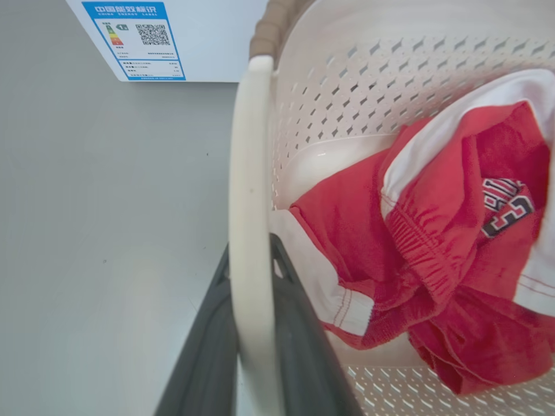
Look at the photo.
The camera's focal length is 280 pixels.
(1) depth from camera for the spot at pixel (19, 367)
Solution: Maybe 19.0 cm.
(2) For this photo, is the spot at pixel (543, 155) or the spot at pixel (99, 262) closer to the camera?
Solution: The spot at pixel (543, 155) is closer to the camera.
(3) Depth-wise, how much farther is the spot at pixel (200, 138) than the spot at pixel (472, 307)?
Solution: Around 5.0 cm deeper.
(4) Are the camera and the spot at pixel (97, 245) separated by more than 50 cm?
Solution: Nope.
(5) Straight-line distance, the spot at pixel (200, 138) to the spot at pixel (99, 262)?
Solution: It's about 12.4 cm.
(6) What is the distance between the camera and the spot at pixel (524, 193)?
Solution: Close to 17.7 cm.
